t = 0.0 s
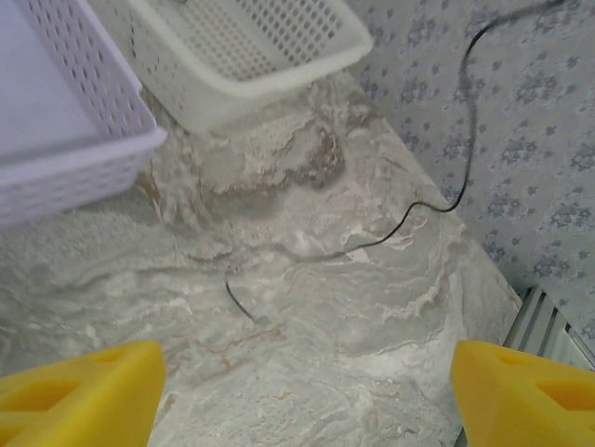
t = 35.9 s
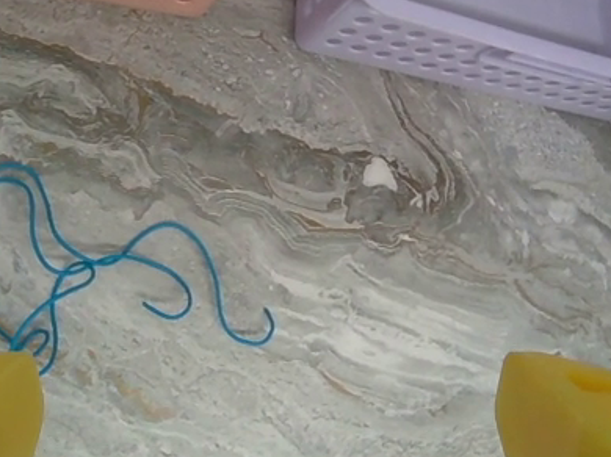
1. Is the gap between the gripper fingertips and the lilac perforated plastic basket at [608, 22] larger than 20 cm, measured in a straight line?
Yes
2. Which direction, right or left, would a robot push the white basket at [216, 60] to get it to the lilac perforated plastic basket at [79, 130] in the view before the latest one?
Left
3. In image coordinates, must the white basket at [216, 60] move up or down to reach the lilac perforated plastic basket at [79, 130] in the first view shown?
Down
